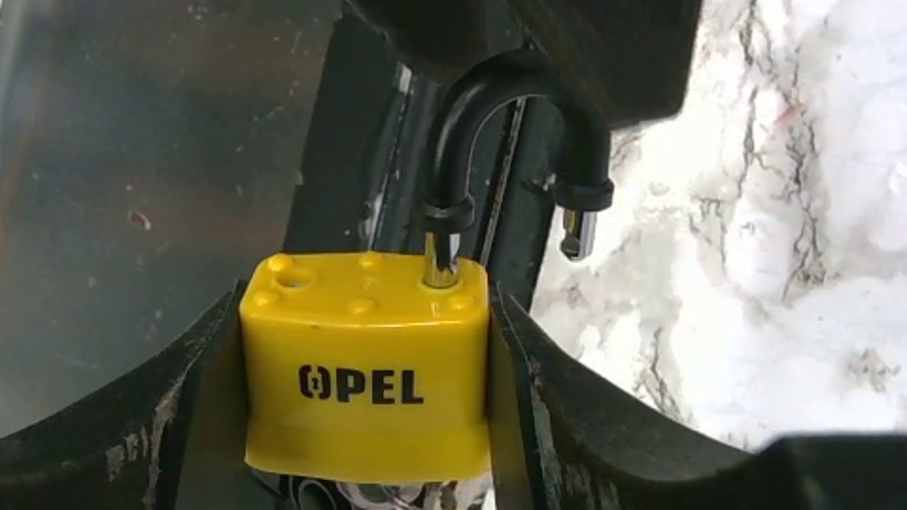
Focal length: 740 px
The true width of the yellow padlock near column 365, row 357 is 4 cm.
